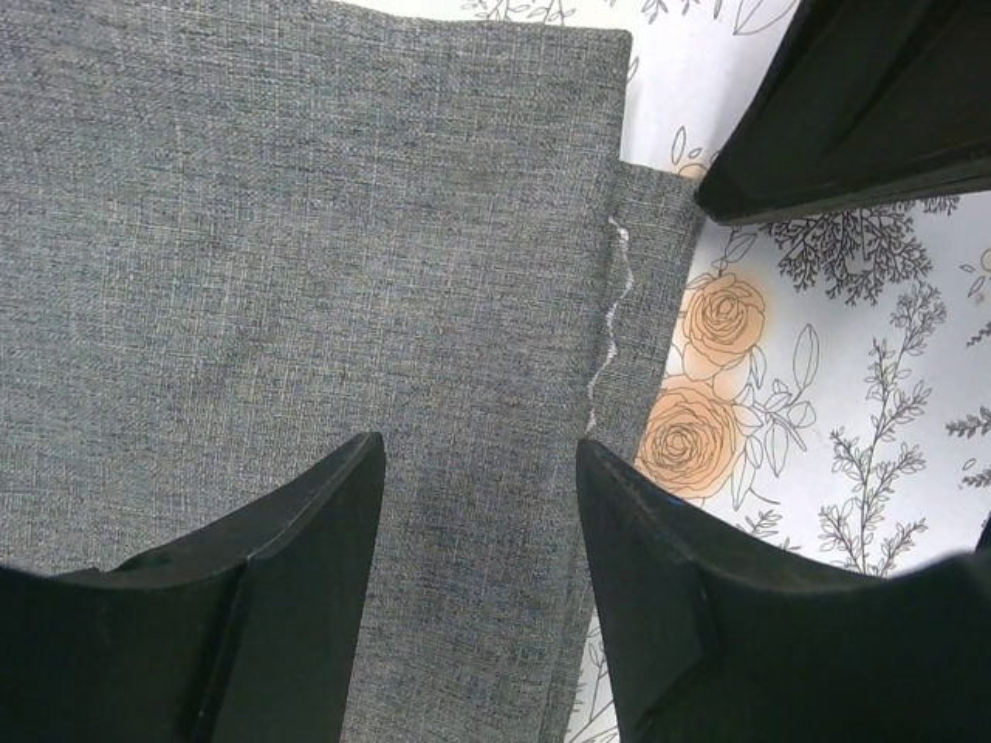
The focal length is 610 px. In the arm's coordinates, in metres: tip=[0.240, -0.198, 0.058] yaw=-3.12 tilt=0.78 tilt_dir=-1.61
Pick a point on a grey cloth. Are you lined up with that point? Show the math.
Grey cloth: pixel (301, 225)
Where the gripper would land, going straight down: (471, 424)
Offset right in the picture ≈ -0.051 m
Offset up in the picture ≈ 0.060 m
Picture right, in the arm's axes = (cos(yaw), sin(yaw)) = (cos(-3.12), sin(-3.12)) = (-1.000, -0.022)
Picture up, in the arm's axes = (-sin(yaw), cos(yaw)) = (0.022, -1.000)
Move = offset right × picture right + offset up × picture up = -0.051 × (-1.000, -0.022) + 0.060 × (0.022, -1.000) = (0.052, -0.059) m
Target = tip + move = (0.240, -0.198) + (0.052, -0.059) = (0.292, -0.257) m
Length of the move = √(0.052² + (-0.059)²) = 0.079 m
Lined up (within 0.02 m)? 0.079 ≥ 0.02, so no
